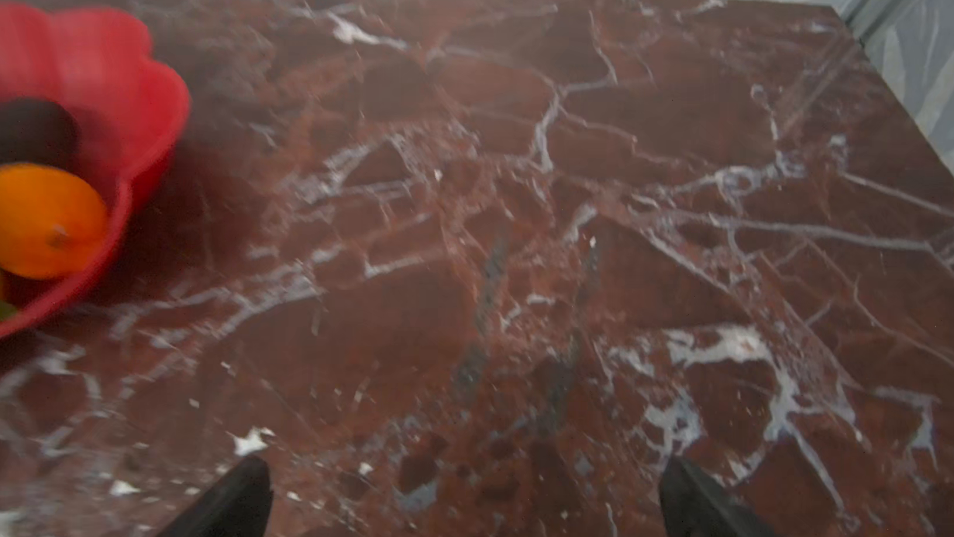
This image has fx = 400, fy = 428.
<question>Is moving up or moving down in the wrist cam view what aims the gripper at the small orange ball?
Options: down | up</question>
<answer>up</answer>
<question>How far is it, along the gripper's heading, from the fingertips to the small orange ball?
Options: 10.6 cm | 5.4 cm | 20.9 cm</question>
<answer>10.6 cm</answer>
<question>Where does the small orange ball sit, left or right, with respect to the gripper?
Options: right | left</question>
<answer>left</answer>
